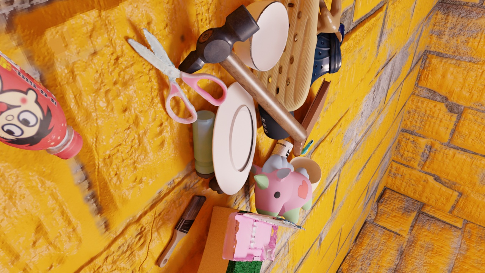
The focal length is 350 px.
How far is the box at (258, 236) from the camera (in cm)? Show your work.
Opposite edges: (228, 217), (303, 229)
Actual size across the line of sight ~ 14.9 cm
Apparent size = sqrt((303 - 228)**2 + (229 - 217)**2) = 76 px
Depth = focal length * actual size / apparent size = 350 * 14.9 / 76 = 68.6 cm
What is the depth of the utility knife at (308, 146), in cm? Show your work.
Opposite edges: (313, 140), (301, 155)
Actual size across the line of sight ~ 5.6 cm
Apparent size = sqrt((313 - 301)**2 + (155 - 140)**2) = 19 px
Depth = focal length * actual size / apparent size = 350 * 5.6 / 19 = 103.2 cm
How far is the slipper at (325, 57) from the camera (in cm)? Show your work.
Opposite edges: (342, 23), (311, 84)
Actual size across the line of sight ~ 16.1 cm
Apparent size = sqrt((342 - 311)**2 + (84 - 23)**2) = 68 px
Depth = focal length * actual size / apparent size = 350 * 16.1 / 68 = 82.9 cm
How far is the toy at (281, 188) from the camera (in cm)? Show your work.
Opposite edges: (276, 154), (276, 216)
Actual size across the line of sight ~ 14.4 cm
Apparent size = 216 - 154 = 62 px
Depth = focal length * actual size / apparent size = 350 * 14.4 / 62 = 81.3 cm
